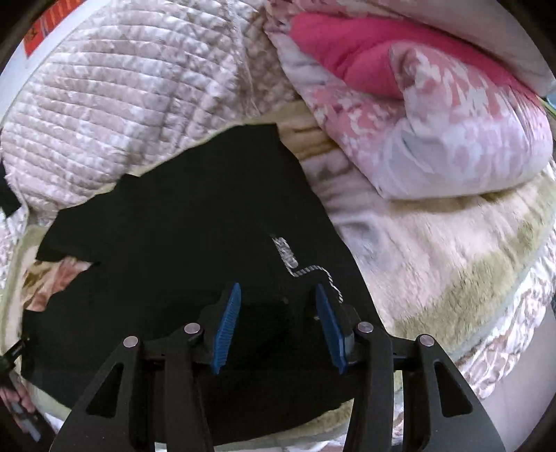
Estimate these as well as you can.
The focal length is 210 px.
Locate the white drawstring with one point.
Answer: 312,269
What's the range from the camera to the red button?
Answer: no red button visible
